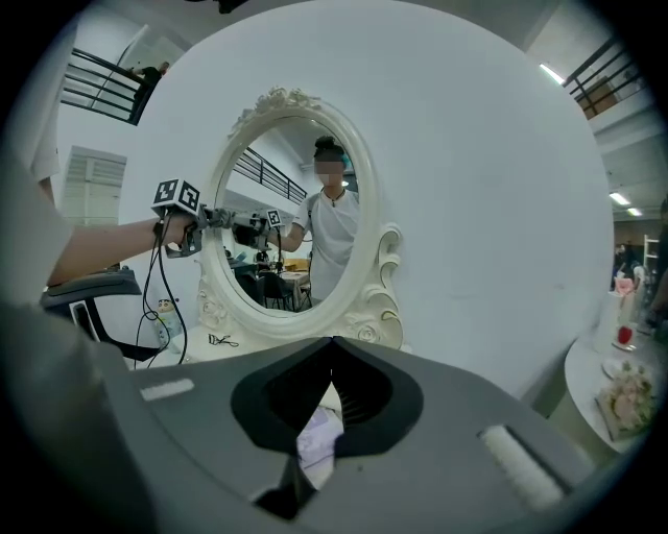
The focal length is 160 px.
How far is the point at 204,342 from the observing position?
0.386m

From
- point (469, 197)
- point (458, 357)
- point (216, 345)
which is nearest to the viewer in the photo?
point (469, 197)

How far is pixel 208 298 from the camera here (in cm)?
43.3

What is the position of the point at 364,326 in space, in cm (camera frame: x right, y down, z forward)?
(6.7, 13.9, 33.0)

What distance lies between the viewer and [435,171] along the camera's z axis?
0.279 metres

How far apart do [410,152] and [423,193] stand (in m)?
0.096

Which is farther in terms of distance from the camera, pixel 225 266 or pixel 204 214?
pixel 225 266

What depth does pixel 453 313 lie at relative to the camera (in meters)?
0.313

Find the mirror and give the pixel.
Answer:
(281, 208)

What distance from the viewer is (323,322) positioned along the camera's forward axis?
355 millimetres

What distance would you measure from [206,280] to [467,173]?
774mm

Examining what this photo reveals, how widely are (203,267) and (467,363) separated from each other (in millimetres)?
839

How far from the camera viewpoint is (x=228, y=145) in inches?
14.05

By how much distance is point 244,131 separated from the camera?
1.155 feet

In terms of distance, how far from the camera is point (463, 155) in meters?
0.260

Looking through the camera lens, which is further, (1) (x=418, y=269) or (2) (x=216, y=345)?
(2) (x=216, y=345)

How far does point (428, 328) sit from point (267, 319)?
1.350 feet

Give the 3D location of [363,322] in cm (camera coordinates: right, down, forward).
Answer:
(6.4, 13.0, 33.3)
